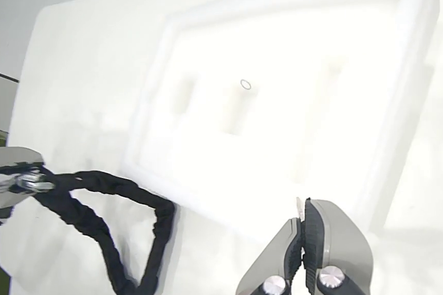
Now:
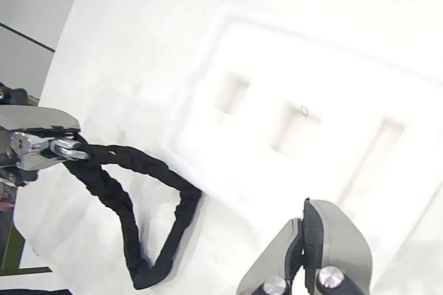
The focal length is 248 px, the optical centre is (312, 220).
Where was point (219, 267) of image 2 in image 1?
[203, 278]
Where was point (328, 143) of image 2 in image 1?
[289, 146]
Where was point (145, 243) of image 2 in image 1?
[127, 265]
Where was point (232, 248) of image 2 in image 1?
[213, 258]
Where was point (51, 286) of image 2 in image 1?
out of view
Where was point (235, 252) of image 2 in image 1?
[216, 261]
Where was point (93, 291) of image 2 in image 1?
out of view
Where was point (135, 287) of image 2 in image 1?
out of view
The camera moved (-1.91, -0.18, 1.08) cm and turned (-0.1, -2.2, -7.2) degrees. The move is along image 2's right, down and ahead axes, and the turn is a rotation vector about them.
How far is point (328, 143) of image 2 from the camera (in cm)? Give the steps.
In image 1: (289, 146)
Lens distortion: small
Corrected for the turn = (289, 146) rotated by (0.1, 2.2, 7.2) degrees = (308, 144)
Disparity in x = 308 - 328 = -20 px
Pixels from centre = 308 - 312 = -4 px
Depth = (focal length × move right - pixels from centre × move ahead) / disparity = (248 × (-1.91) - (-4) × 1.08) / (-20) = (-473.68 - (-4.32)) / (-20) = -469.36 / (-20) = 23.5 cm
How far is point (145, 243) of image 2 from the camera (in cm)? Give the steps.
In image 1: (127, 265)
Lens distortion: small
Corrected for the turn = (127, 265) rotated by (0.1, 2.2, 7.2) degrees = (137, 241)
Disparity in x = 137 - 145 = -8 px, too small to triangulate
Depth ≈ 36.3 cm
